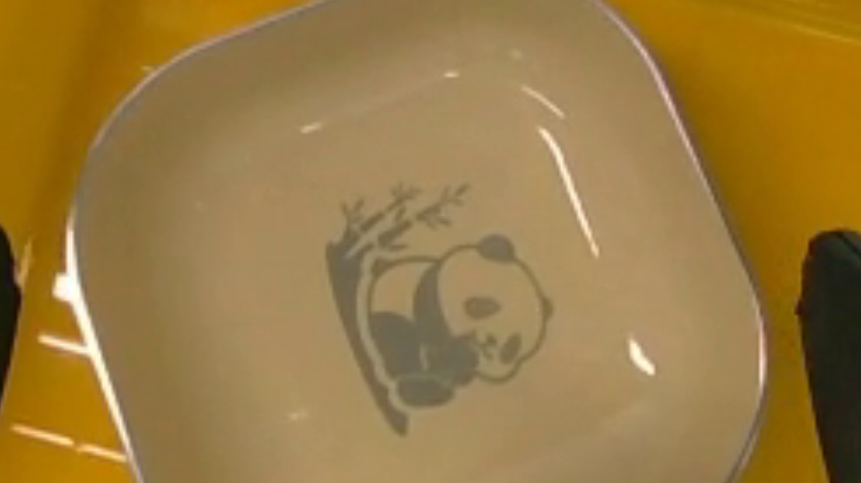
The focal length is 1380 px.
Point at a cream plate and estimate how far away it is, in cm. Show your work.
Position in the image: (418, 302)
Endpoints: (119, 427), (710, 190)
Span in pixels = sqrt((710 - 119)^2 + (427 - 190)^2) = 637 px
Real span: about 14.2 cm
Depth = focal length * real span / span in pixels = 1380 * 14.2 / 637 = 30.8 cm
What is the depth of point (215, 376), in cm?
32.5
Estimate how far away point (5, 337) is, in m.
0.148
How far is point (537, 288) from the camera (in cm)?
33.5
